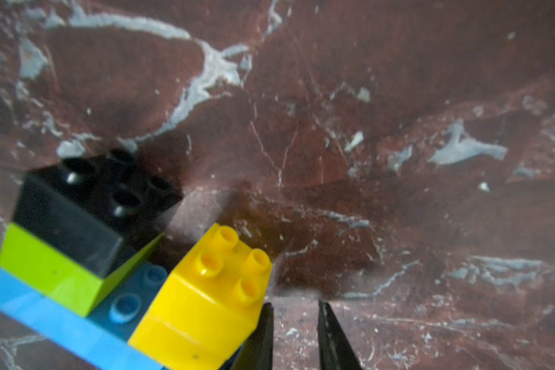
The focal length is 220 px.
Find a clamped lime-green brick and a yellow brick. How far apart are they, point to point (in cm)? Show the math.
Clamped lime-green brick: at (69, 292), depth ~ 7.2 cm
Yellow brick: at (200, 319), depth ~ 7.1 cm
Offset across the image ~ 4.5 cm
Depth offset = 7.2 - 7.1 = 0.1 cm
Straight-line distance = sqrt(offset across the image**2 + depth offset**2) = sqrt(4.5**2 + 0.1**2) = 4.5 cm
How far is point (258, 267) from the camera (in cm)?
8.1
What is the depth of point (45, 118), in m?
0.089
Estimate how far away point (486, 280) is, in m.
0.094
